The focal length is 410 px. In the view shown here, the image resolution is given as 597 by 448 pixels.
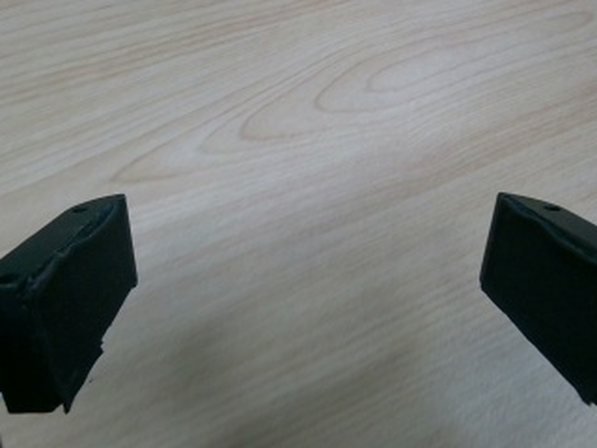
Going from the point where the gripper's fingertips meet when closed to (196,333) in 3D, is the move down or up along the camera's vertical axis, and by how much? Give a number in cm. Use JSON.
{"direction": "down", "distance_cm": 3.6}

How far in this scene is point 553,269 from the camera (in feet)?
0.251

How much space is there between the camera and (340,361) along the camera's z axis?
11.2 centimetres

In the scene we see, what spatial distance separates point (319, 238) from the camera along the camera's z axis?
0.128m

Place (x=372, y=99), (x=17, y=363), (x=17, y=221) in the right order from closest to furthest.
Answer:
(x=17, y=363) → (x=17, y=221) → (x=372, y=99)

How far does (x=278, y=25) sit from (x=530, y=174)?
0.112 meters

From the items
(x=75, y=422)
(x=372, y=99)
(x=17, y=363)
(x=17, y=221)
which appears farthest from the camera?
(x=372, y=99)

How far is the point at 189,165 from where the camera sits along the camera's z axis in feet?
0.449

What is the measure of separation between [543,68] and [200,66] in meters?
0.135

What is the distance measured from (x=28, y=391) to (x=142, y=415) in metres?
0.047

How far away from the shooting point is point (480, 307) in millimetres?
121

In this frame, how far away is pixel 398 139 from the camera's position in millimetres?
145

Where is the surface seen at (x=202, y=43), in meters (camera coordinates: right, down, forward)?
(-0.039, -0.072, 0.161)

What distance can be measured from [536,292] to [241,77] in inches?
4.80

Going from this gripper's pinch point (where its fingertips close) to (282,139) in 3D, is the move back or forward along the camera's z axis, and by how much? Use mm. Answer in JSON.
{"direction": "forward", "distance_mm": 35}

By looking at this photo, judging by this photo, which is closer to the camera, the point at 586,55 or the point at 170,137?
the point at 170,137

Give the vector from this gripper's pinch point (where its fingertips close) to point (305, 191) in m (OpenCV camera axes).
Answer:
(0.002, -0.006, 0.027)

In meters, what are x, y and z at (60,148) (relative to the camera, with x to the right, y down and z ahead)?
(-0.083, -0.026, 0.138)

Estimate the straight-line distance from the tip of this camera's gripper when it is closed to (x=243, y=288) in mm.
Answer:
31

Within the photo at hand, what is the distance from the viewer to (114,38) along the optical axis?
16.0cm

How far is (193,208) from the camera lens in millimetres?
130

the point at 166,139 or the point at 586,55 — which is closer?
the point at 166,139

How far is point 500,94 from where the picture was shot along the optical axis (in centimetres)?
15.6

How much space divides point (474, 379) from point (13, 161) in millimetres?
161

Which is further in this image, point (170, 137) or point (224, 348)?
point (170, 137)

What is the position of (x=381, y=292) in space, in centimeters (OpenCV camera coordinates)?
(2.4, 2.0, 12.1)

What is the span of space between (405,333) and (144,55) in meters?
0.140
